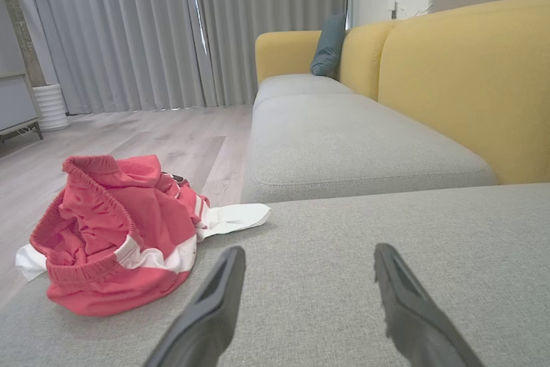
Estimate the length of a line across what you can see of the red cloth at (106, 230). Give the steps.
True size ≈ 15.5 cm
Edge pixels: (50, 205), (190, 268)
Apparent size = √((190 − 50)² + (268 − 205)²) = 154 px
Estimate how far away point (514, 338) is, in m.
0.242
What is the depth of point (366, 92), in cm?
173.1
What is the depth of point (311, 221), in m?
0.419
